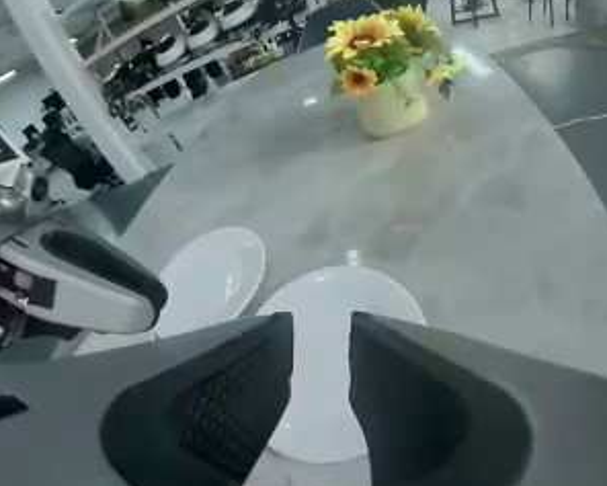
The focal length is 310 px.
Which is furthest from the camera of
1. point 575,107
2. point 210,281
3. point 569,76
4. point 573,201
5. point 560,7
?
point 560,7

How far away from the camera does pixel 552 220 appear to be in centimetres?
21.7

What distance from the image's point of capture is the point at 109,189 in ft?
9.453

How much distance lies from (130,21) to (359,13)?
2253mm

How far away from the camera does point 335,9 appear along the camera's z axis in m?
1.027

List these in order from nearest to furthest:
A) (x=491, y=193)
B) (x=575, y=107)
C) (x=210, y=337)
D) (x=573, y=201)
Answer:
(x=210, y=337)
(x=573, y=201)
(x=491, y=193)
(x=575, y=107)

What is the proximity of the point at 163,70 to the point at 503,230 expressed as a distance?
8.102 feet

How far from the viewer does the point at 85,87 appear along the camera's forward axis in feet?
6.350

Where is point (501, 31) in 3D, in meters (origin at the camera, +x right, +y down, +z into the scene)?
(2.284, -2.279, 2.503)

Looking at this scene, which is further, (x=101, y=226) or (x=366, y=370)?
(x=101, y=226)

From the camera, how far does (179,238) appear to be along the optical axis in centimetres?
43.6

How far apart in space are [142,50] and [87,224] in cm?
160.1

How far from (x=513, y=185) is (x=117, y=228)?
8.167 ft

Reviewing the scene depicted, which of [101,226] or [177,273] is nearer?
[177,273]

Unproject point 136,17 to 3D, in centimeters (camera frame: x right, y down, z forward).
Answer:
(-150.8, -182.4, 199.3)

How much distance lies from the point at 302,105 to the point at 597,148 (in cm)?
148.8

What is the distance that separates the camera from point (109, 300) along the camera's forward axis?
171 mm

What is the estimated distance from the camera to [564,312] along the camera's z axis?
17.7 centimetres

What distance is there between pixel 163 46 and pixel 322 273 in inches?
95.22

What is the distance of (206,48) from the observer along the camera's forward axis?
1859 millimetres

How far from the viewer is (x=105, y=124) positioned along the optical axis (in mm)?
2148

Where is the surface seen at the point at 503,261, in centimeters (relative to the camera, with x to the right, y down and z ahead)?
(15.8, 2.2, 22.2)

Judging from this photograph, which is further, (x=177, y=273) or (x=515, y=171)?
(x=177, y=273)
